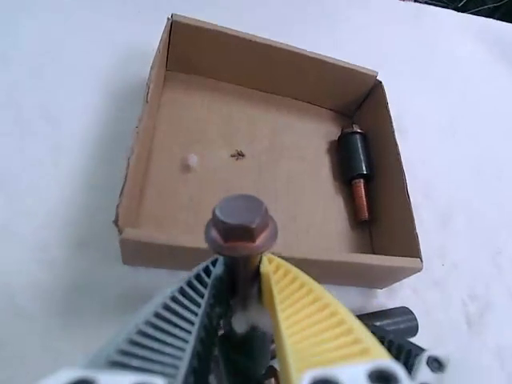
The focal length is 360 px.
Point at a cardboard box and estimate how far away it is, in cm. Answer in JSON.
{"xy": [264, 60], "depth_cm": 25.6}
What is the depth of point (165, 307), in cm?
9.9
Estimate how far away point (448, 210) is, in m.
0.277
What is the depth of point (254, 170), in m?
0.241
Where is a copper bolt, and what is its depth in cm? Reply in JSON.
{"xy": [241, 226], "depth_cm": 10.4}
